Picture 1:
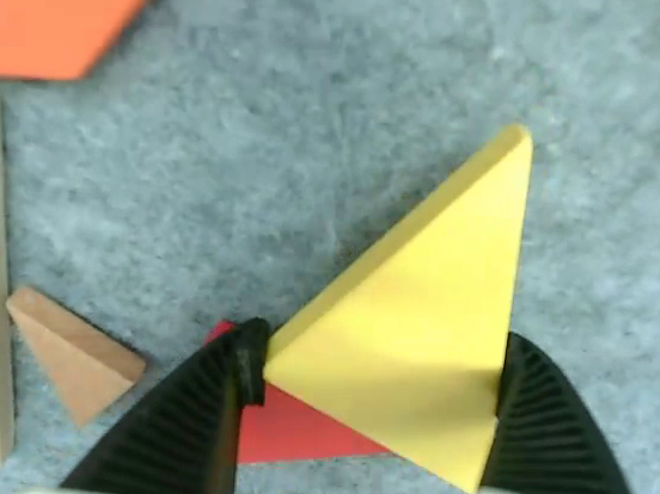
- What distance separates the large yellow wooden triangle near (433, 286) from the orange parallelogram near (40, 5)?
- The distance is about 0.080 meters.
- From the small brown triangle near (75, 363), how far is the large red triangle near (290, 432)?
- Around 0.057 meters, point to point.
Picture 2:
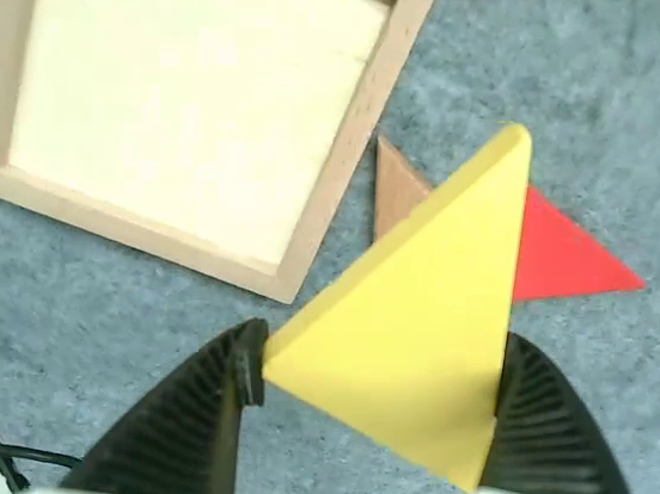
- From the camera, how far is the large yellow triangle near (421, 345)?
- It's roughly 0.107 meters from the lens.
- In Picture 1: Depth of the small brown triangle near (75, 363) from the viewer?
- 0.132 meters.
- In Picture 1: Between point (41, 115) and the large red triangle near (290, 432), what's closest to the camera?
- Point (41, 115) is in front.
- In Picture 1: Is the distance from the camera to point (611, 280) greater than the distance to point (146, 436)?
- Yes
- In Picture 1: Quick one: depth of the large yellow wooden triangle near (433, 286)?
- Its depth is about 0.101 meters.
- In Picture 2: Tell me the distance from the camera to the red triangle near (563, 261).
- Close to 0.192 meters.
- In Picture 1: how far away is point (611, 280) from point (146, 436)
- Just about 0.099 meters.
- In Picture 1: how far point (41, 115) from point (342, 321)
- It's about 0.071 meters.
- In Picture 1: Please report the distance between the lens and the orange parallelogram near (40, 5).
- Roughly 0.082 meters.
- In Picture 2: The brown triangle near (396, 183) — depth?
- 0.180 meters or so.
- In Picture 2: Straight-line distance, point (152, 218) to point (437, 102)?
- Around 0.108 meters, point to point.
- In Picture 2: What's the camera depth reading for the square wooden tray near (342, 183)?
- The depth is 0.181 meters.
